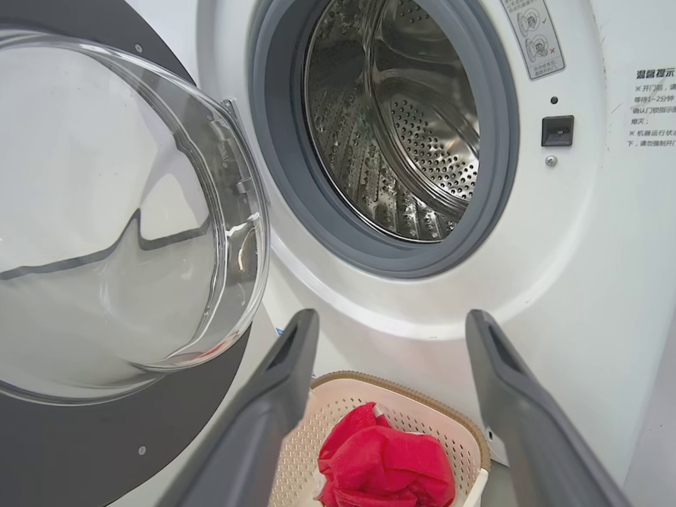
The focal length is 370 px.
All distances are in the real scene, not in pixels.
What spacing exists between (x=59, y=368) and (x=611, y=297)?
1.504 ft

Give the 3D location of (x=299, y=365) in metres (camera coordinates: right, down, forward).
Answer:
(-0.009, 0.027, 0.090)

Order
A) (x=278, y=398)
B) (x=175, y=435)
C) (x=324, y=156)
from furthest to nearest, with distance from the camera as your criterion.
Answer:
(x=324, y=156), (x=175, y=435), (x=278, y=398)

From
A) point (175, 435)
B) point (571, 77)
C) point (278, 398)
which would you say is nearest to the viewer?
point (278, 398)

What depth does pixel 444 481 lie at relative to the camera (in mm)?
455

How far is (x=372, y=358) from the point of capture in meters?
0.598

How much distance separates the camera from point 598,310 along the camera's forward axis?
0.313 m

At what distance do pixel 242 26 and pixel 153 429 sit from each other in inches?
18.38

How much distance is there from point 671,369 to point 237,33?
34.91 inches

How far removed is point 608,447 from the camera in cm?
36.9

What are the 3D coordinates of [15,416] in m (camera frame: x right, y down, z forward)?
(-0.235, 0.119, 0.281)

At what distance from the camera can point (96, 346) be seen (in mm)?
326

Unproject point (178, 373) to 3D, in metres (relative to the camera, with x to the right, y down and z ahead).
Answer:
(-0.170, 0.129, 0.409)

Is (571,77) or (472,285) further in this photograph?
(472,285)

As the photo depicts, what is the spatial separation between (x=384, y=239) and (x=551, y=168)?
285 millimetres

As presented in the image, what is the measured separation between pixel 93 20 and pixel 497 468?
0.741m

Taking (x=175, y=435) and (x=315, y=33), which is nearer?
(x=175, y=435)

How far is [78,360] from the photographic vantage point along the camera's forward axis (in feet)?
1.036

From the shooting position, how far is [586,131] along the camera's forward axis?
28.0 centimetres

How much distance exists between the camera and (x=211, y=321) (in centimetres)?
41.0

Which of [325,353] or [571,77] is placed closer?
[571,77]

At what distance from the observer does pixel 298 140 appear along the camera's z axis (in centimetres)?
59.5

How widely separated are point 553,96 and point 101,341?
1.374 ft
